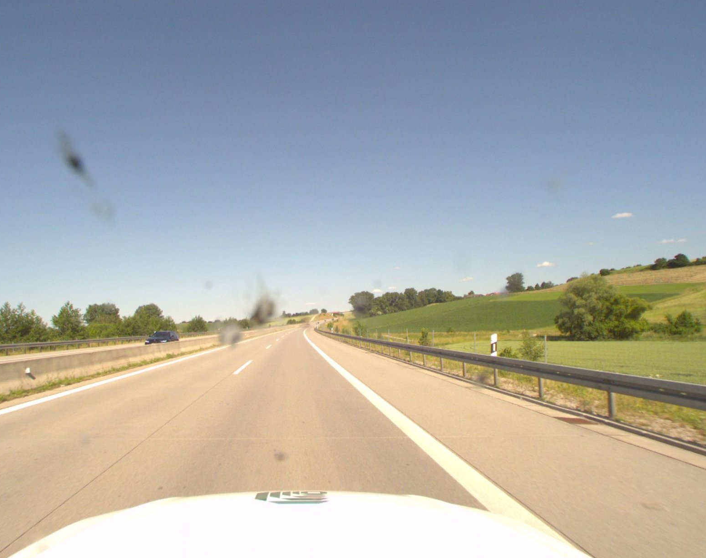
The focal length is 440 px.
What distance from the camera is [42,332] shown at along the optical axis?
37.0 meters

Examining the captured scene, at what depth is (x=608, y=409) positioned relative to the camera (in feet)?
25.1

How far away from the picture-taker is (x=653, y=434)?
21.2 ft

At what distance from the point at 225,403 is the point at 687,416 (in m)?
7.77

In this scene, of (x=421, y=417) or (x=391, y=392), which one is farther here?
(x=391, y=392)

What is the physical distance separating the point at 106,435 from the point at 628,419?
7.81 m

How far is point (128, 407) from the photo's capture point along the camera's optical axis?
783 cm

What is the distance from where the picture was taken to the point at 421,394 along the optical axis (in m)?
9.95

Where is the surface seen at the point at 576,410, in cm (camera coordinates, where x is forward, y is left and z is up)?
(810, -377, -226)

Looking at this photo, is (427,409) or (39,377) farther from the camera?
(39,377)

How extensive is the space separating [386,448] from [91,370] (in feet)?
38.6

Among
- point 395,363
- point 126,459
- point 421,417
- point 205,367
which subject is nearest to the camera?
point 126,459

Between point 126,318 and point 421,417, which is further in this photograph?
point 126,318

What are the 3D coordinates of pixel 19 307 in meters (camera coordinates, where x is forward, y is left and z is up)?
(35.25, 29.88, -2.34)

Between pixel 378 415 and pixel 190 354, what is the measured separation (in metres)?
19.7

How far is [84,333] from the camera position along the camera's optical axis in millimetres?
45548

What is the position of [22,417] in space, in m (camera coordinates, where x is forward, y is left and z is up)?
(6.72, 5.79, -2.36)

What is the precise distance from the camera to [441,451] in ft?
17.6

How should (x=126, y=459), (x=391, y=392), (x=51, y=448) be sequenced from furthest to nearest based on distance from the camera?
(x=391, y=392), (x=51, y=448), (x=126, y=459)

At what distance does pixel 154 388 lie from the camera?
10.4m

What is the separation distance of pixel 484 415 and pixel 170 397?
634cm

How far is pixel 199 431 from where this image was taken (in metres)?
6.05

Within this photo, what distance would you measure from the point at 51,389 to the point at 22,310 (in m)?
33.7
